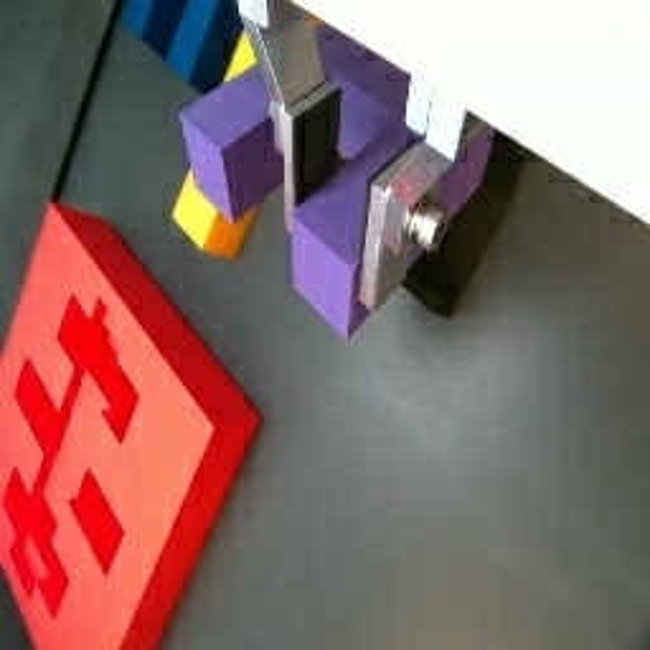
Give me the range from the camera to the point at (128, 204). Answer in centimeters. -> 37.5
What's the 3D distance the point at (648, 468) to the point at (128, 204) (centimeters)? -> 41.0
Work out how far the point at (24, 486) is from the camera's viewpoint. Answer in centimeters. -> 35.2
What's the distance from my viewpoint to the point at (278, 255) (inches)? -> 11.6
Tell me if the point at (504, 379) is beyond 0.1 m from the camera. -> yes
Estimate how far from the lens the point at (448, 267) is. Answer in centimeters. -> 23.1
